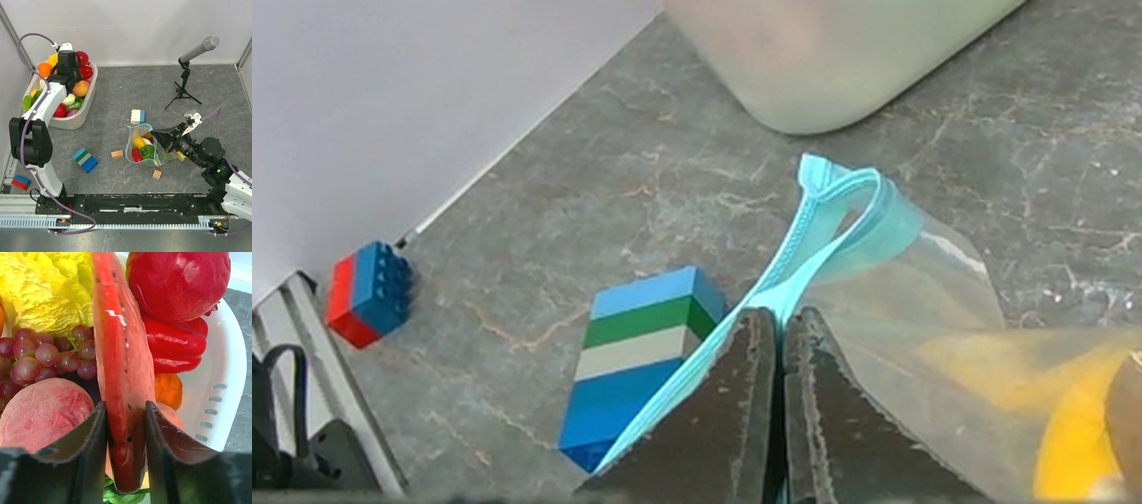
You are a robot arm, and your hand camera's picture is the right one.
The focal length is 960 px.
[request] Of the point at (626,28) and the point at (366,403), which lies nearer to the camera? Reply in plain English.
[reply] The point at (366,403).
[request] closer to camera: the point at (416,487) or the point at (425,117)? Reply in plain English.
[reply] The point at (416,487), by the look of it.
[request] Which one is more in the foreground, the point at (1017,311) or the point at (401,270)? Reply in plain English.
[reply] The point at (1017,311) is the nearer one.
